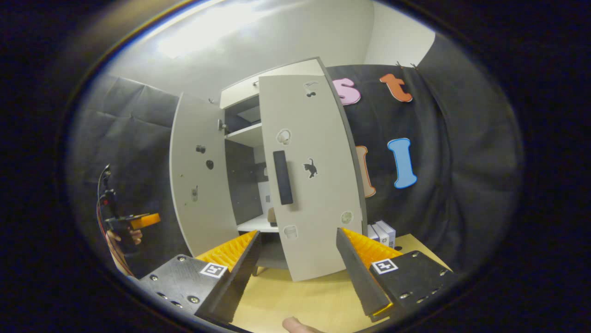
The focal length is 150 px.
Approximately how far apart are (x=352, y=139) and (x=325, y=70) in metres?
0.362

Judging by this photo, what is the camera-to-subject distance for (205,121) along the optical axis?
18.36 inches

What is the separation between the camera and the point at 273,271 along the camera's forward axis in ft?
1.922

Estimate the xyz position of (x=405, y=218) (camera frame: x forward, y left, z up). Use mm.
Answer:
(686, -669, -335)

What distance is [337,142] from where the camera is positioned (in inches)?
17.10

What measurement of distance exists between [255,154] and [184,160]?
0.504 m

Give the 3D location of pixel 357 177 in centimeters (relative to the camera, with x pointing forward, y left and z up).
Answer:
(43.0, -18.8, -2.7)

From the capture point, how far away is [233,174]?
0.620 m

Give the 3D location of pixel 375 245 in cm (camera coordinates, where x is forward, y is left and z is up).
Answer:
(9.9, -6.8, -7.3)

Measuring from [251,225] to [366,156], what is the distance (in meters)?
0.702

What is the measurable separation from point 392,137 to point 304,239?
0.770 m

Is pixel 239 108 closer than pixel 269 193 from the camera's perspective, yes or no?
Yes

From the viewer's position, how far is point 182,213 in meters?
0.313

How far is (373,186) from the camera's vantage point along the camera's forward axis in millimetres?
746

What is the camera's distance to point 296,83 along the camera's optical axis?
1.419ft

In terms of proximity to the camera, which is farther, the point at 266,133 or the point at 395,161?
the point at 395,161

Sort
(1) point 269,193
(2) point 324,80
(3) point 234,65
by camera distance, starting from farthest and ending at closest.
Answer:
(3) point 234,65
(1) point 269,193
(2) point 324,80

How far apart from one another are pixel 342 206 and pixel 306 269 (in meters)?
0.247

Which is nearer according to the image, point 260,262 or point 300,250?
point 300,250

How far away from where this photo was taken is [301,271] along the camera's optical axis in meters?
0.341

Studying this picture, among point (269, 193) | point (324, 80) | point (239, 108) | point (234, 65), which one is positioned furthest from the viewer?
point (234, 65)

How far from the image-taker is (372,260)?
0.080 metres

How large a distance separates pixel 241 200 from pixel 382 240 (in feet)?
2.018
